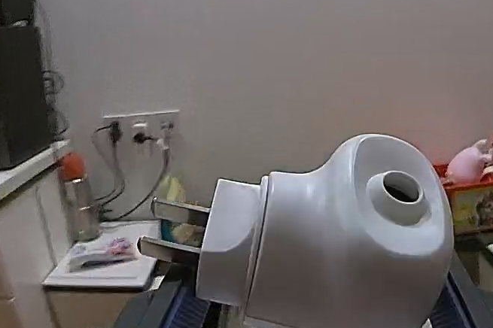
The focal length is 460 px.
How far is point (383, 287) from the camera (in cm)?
8.5
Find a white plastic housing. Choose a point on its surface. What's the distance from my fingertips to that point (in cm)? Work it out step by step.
Where the fingertips would meet: pixel (311, 251), depth ≈ 13.1 cm
White plastic housing: pixel (337, 254), depth ≈ 8.6 cm
Forward = object depth - fingertip depth = 8.6 - 13.1 = -4.5 cm
Right of the fingertips ≈ 0.5 cm
Down from the fingertips ≈ -1.1 cm
Distance = √(forward² + right² + down²) = √((-4.5)² + 0.5² + (-1.1)²) = 4.7 cm
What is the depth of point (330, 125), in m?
1.395
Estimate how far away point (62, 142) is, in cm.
127.5
